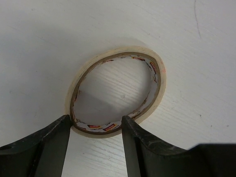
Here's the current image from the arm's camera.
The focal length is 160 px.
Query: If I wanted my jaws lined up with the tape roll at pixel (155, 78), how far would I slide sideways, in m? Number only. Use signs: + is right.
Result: 0.062
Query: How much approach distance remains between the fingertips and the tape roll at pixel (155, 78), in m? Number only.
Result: 0.042
